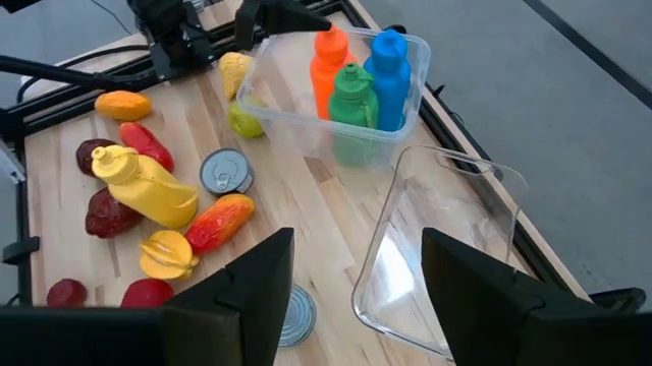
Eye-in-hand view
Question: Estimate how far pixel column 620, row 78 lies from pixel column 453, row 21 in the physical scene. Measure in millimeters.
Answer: 858

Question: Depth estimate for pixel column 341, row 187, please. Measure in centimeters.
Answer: 56.3

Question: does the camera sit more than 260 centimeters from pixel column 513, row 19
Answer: No

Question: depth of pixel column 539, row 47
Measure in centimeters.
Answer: 171.9

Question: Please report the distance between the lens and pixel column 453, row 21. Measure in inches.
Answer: 73.0

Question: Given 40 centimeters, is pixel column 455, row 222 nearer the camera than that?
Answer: No

